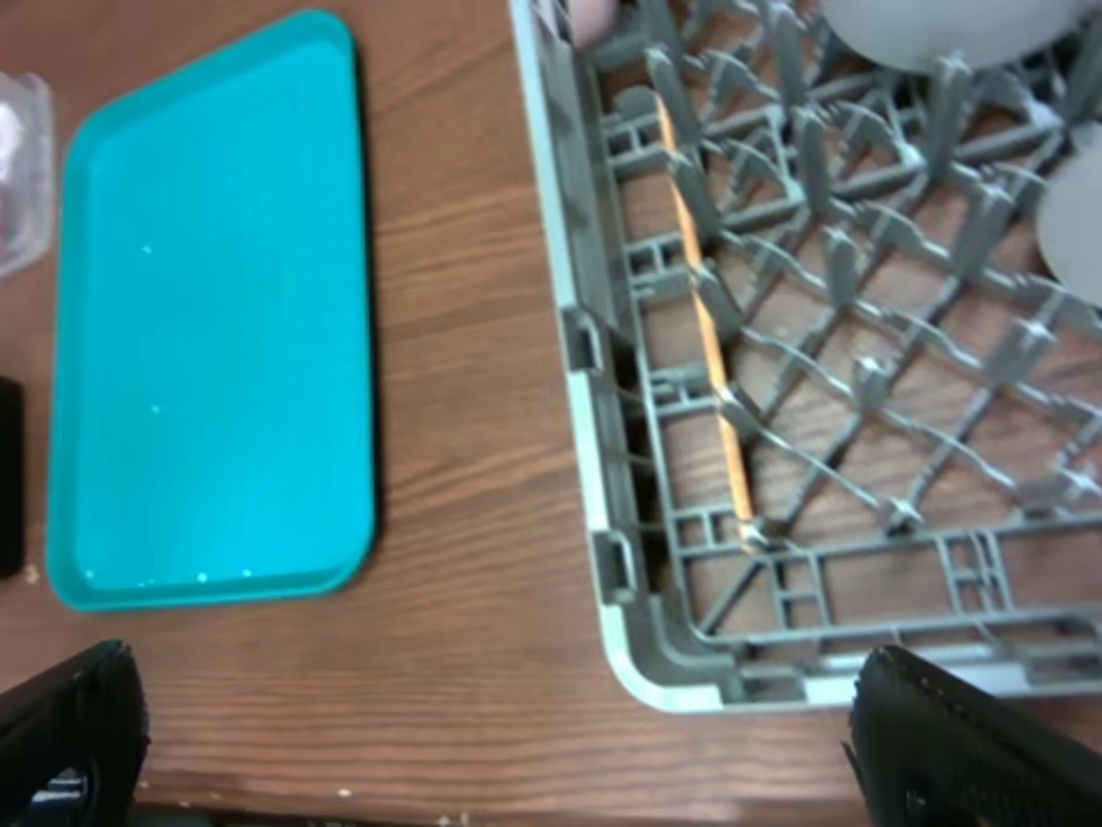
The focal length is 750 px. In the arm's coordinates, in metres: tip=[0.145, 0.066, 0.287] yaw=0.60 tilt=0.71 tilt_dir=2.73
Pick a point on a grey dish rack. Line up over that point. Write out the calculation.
Grey dish rack: at (986, 428)
Spot straight below the gripper: (744, 572)
Error right in the image ≈ 0.103 m
Error up in the image ≈ 0.064 m
Image right, in the arm's axes = (cos(yaw), sin(yaw)) = (cos(0.60), sin(0.60)) = (0.825, 0.565)
Image up, in the arm's axes = (-sin(yaw), cos(yaw)) = (-0.565, 0.825)
Move = error right × image right + error up × image up = 0.103 × (0.825, 0.565) + 0.064 × (-0.565, 0.825) = (0.049, 0.111) m
Goal = tip + move = (0.145, 0.066) + (0.049, 0.111) = (0.194, 0.177) m
Length of the move = √(0.049² + 0.111²) = 0.121 m
Lined up before the move (within 0.02 m)? 0.121 ≥ 0.02, so no
